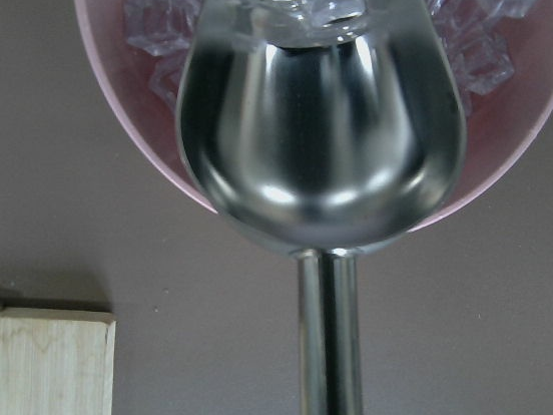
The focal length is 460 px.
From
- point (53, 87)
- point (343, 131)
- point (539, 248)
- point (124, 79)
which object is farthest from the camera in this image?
point (539, 248)

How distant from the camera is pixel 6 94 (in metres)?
0.26

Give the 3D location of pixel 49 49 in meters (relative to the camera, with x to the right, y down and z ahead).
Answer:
(-0.124, -0.086, 0.257)

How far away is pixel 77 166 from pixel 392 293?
0.20 meters

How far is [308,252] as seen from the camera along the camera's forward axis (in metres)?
0.11

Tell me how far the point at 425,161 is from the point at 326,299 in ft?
0.14

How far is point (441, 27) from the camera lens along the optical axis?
22.2 cm

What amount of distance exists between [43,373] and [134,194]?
4.38 inches

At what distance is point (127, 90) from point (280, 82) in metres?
0.10

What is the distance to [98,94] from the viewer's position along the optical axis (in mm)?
263

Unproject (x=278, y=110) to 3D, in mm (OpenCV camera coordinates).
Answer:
(0, -23, 111)

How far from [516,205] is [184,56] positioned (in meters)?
0.23

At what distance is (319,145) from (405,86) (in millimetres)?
27

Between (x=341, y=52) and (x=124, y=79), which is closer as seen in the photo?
(x=341, y=52)

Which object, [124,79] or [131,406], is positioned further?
[131,406]

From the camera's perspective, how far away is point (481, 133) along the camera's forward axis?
21.0cm

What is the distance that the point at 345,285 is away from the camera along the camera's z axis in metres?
0.11

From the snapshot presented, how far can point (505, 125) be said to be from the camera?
201mm

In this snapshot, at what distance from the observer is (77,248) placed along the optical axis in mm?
271

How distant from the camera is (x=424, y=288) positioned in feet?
0.97

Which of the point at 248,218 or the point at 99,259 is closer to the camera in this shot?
the point at 248,218

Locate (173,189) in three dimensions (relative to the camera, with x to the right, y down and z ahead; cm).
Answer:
(-6.0, -1.0, 27.3)

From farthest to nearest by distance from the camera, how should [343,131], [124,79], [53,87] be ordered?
[53,87] → [124,79] → [343,131]
